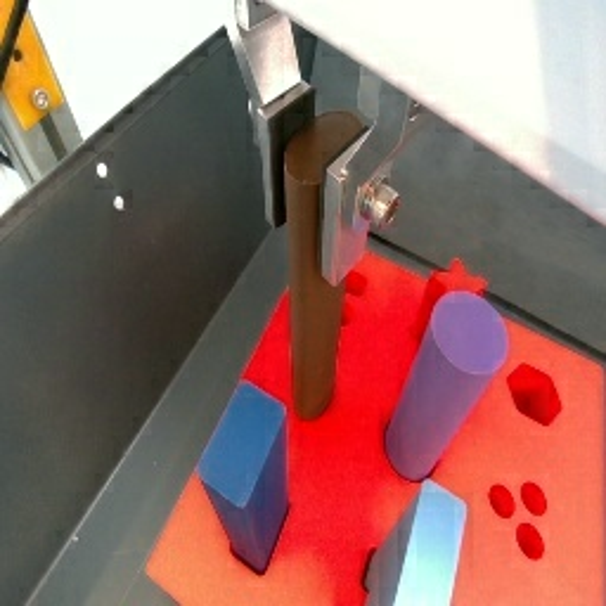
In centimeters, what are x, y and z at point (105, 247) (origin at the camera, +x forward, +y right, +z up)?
(24.4, -12.7, 2.8)

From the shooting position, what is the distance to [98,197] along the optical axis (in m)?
0.234

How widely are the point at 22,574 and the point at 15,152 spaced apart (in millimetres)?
210

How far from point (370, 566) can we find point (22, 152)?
0.297 meters

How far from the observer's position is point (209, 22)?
0.454 metres

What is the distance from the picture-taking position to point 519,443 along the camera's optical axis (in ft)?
0.779

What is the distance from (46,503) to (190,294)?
14.8 centimetres

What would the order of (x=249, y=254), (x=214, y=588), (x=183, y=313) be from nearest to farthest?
(x=214, y=588)
(x=183, y=313)
(x=249, y=254)

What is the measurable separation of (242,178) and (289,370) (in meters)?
0.154

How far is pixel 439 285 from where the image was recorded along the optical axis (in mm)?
236

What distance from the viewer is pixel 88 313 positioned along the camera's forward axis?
243mm

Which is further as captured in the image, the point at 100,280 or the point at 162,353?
the point at 162,353

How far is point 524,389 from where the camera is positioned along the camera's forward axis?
0.277 meters

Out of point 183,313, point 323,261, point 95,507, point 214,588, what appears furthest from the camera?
point 183,313

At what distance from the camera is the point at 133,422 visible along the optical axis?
0.286 m

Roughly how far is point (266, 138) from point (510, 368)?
0.739 ft

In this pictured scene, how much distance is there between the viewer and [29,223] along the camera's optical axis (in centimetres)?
20.5

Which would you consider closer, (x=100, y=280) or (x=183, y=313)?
(x=100, y=280)

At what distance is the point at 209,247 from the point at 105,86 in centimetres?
28.1

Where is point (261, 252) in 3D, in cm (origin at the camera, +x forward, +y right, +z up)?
(38.0, -3.5, 3.9)

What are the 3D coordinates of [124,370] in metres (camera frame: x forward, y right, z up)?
(0.272, -0.127, -0.038)

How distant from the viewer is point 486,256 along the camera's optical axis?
348 mm

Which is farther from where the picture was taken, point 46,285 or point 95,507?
point 95,507
